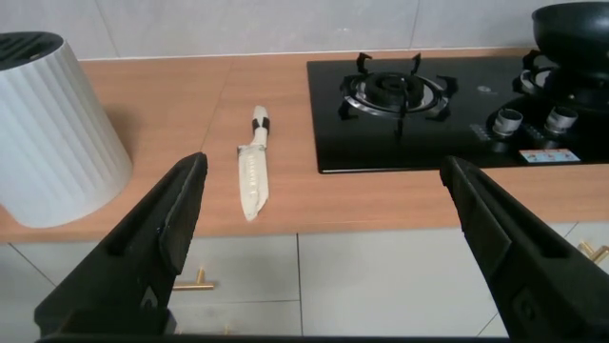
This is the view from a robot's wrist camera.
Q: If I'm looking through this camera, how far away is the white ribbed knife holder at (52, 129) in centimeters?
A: 34.5
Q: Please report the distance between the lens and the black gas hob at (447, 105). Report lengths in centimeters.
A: 60.5
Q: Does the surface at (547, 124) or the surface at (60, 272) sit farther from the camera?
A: surface at (547, 124)
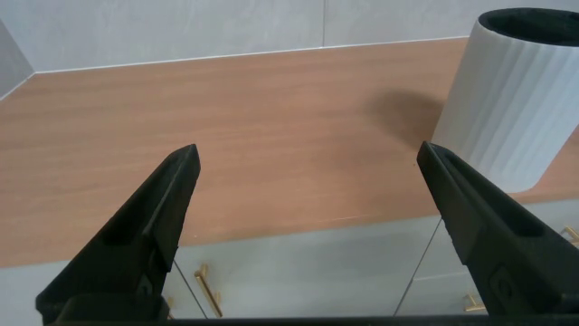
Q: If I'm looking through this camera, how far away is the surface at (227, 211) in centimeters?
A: 40.5
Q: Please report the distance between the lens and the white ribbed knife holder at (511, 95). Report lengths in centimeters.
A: 31.1
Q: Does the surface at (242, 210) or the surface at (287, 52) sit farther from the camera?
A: surface at (287, 52)
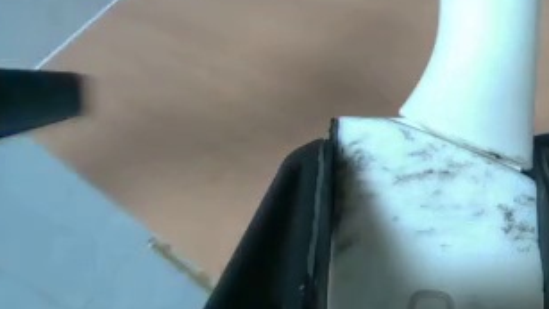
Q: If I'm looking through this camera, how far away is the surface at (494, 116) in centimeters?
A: 12.7
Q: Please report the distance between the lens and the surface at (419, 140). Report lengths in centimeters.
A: 12.9
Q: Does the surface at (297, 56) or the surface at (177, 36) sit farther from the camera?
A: surface at (177, 36)
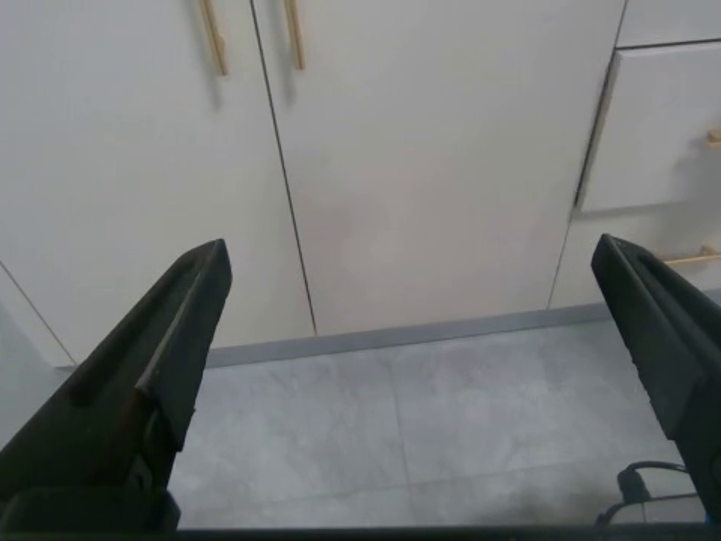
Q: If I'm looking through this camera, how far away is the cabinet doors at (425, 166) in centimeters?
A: 64.3
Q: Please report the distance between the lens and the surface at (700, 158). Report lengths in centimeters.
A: 68.0
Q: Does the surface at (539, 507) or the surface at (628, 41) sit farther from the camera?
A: surface at (539, 507)
